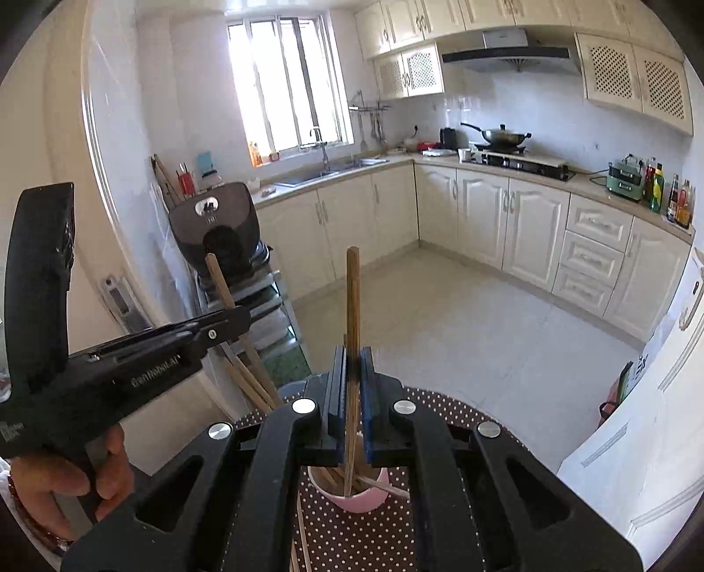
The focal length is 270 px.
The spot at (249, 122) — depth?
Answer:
Approximately 168.3 cm.
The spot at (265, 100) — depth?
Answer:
Approximately 167.4 cm.
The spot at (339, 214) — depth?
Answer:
Approximately 169.8 cm.
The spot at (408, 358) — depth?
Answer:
Approximately 128.2 cm.
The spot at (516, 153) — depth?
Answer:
Approximately 137.9 cm.
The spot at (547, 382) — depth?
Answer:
Approximately 95.5 cm.
